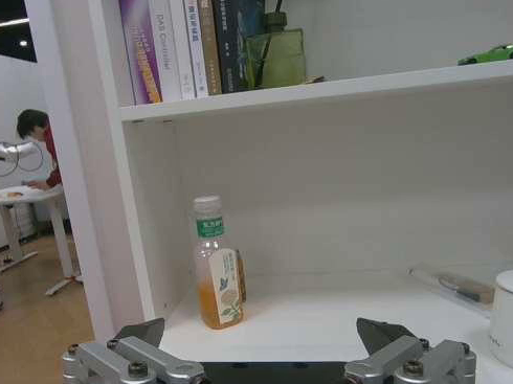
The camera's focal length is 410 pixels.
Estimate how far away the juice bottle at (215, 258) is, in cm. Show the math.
Actual size ≈ 20.5 cm
Endpoints: (208, 196), (223, 328)
Size in the image = sqrt((223 - 208)^2 + (328 - 196)^2) = 133 px
Depth = focal length * actual size / size in the image = 410 * 20.5 / 133 = 63.2 cm
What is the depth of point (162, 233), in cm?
69.9
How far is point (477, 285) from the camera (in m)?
0.670
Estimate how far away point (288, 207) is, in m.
0.806
